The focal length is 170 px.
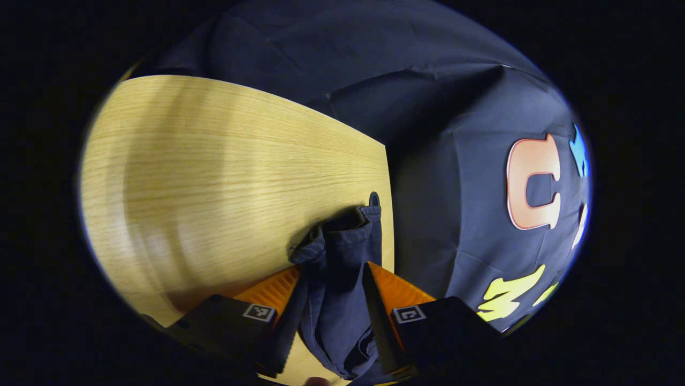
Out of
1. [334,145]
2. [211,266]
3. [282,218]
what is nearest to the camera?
[211,266]

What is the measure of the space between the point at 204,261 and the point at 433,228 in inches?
17.36

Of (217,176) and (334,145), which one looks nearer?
(217,176)

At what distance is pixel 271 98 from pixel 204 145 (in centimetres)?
7.7

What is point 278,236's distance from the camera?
12.2cm

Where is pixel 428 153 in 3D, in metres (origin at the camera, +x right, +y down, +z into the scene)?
(0.212, -0.120, 0.368)

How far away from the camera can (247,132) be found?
10.1cm

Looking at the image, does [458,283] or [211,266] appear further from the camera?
[458,283]

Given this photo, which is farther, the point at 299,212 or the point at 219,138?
the point at 299,212

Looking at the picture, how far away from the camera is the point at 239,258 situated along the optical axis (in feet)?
0.295

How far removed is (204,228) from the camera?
7.4 centimetres

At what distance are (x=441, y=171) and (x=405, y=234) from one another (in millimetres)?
203

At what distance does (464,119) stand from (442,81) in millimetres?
148

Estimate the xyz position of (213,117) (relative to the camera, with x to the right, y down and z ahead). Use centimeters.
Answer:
(-8.3, -5.8, 7.5)

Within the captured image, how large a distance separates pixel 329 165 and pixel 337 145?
0.038m

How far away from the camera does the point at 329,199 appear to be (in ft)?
0.609

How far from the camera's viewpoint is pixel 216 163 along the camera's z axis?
3.24 inches

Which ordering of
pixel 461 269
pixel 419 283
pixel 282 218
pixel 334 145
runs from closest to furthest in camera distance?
pixel 282 218, pixel 334 145, pixel 461 269, pixel 419 283

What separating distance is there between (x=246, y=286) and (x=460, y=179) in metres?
0.441

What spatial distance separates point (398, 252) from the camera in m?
0.435

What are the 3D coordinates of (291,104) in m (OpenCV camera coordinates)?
(-0.048, -0.100, 0.139)

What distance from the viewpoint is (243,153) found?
99 mm

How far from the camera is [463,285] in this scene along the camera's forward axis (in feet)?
1.111
